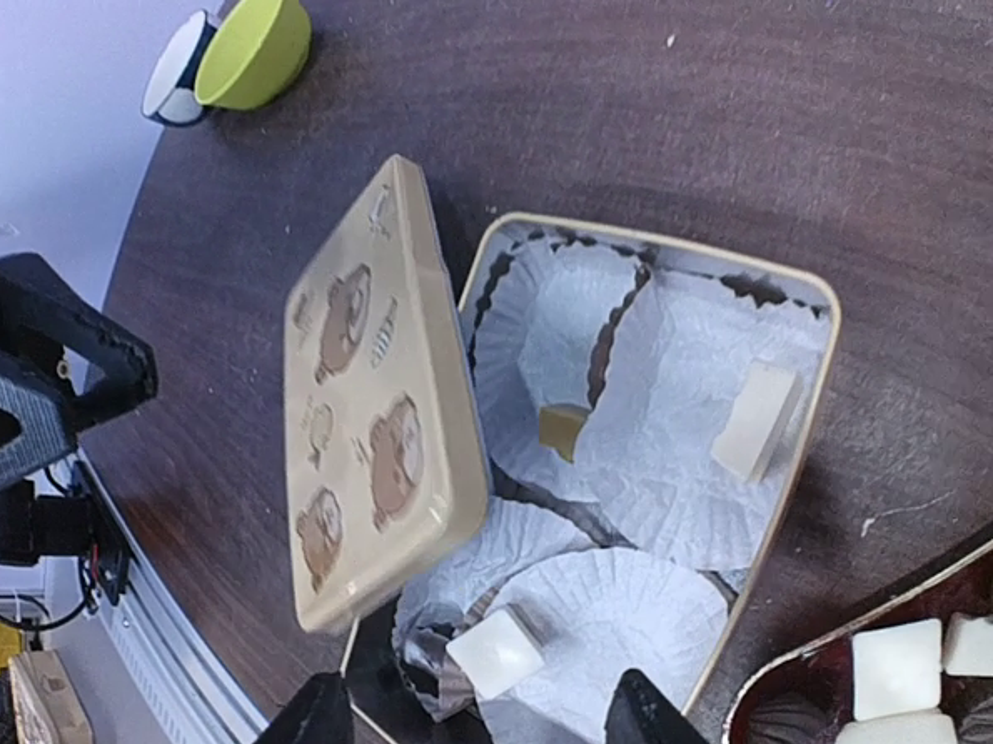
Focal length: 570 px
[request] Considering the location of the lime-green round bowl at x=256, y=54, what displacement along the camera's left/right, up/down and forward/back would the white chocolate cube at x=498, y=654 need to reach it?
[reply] 15.5 cm to the left / 32.7 cm up / 13.2 cm forward
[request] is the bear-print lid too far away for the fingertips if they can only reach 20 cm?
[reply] nope
